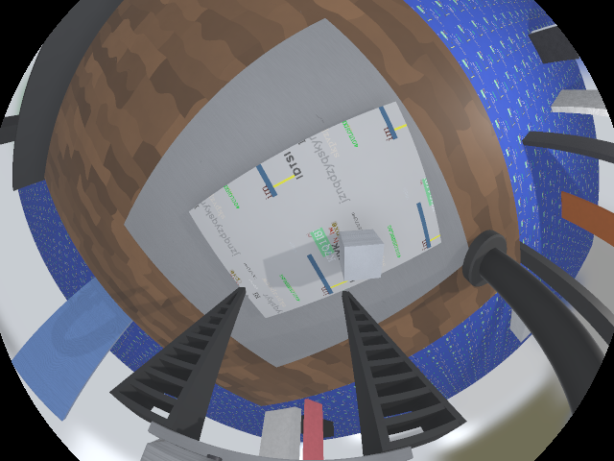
* **depth at the book at (318, 202):** 19.6 cm
* **the block at (361, 254) camera depth:** 17.5 cm
* **the spot at pixel (511, 197) depth estimate:** 19.3 cm
* **measured depth of the spot at pixel (287, 150):** 17.8 cm
* **range delta the spot at pixel (235, 367) minus the spot at pixel (329, 336):** 5.1 cm
* **nearer of the spot at pixel (173, 48) and the spot at pixel (434, 367):** the spot at pixel (173, 48)
